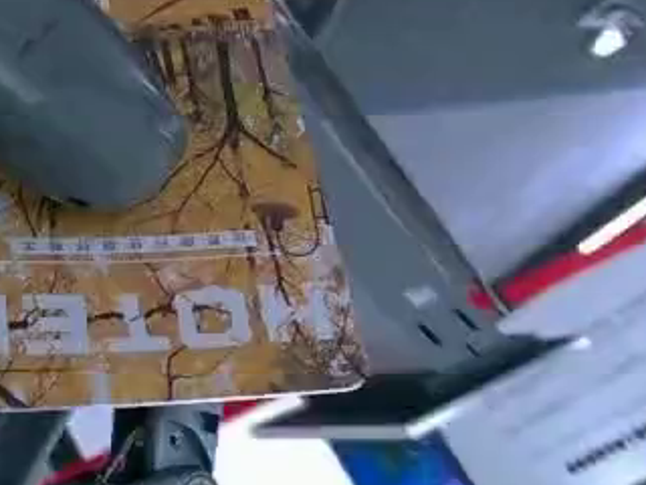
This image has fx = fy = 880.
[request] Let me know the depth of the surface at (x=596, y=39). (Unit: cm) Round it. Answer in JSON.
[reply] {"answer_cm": 362}
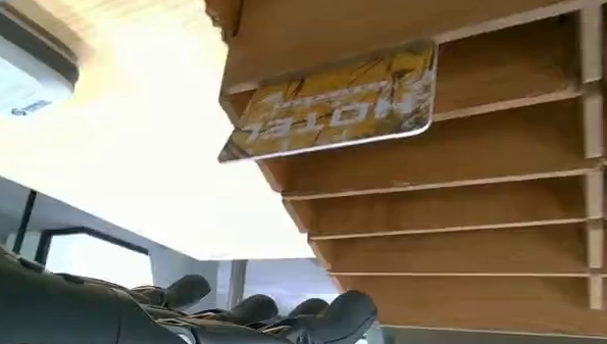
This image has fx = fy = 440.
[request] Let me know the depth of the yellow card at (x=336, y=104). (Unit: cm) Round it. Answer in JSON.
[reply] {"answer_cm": 11}
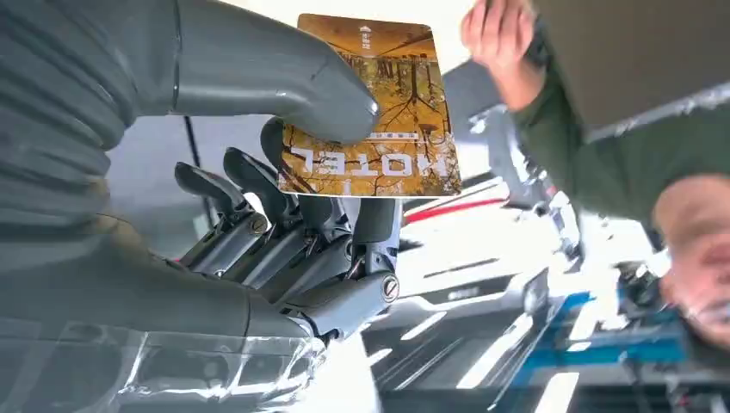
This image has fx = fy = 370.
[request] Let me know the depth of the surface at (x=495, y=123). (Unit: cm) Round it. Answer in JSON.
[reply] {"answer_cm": 336}
